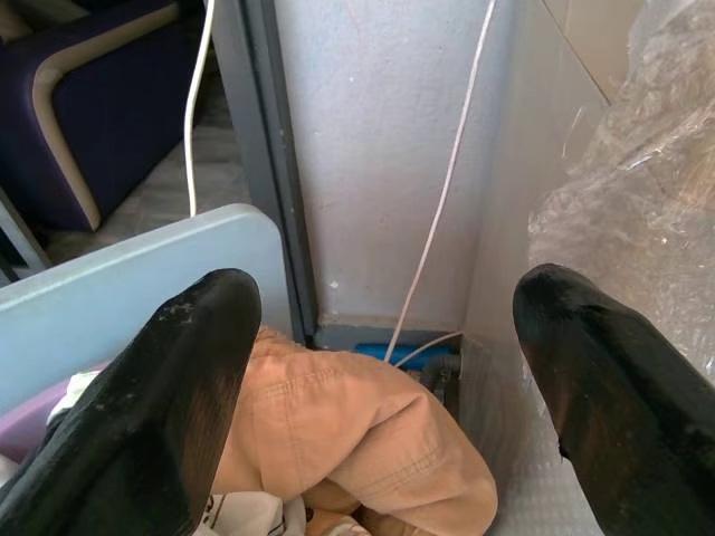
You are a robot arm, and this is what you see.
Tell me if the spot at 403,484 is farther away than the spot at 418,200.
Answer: no
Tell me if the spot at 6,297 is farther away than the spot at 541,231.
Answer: yes
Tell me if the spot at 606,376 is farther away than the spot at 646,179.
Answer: no
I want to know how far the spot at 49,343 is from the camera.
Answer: 345 millimeters
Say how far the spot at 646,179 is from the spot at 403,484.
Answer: 187 millimeters
